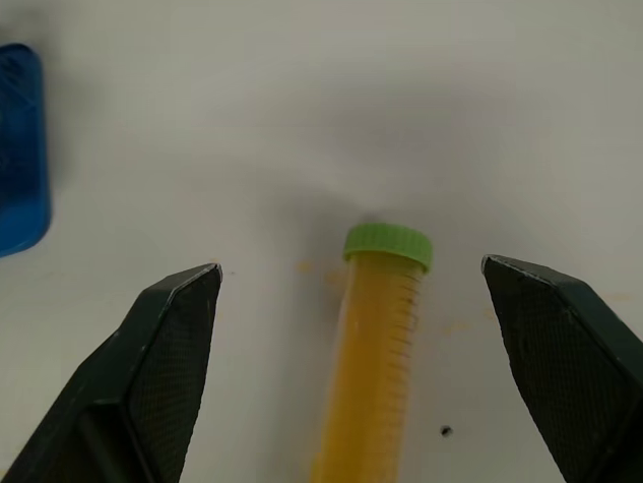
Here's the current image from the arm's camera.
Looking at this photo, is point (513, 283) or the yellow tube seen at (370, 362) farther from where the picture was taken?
the yellow tube seen at (370, 362)
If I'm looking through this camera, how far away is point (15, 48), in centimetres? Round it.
approximately 22 centimetres
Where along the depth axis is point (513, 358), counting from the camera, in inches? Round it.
approximately 3 inches
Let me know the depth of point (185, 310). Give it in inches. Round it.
approximately 3 inches
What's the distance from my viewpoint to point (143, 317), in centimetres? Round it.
approximately 7 centimetres
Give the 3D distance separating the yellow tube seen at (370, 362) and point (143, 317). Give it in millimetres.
approximately 88 millimetres
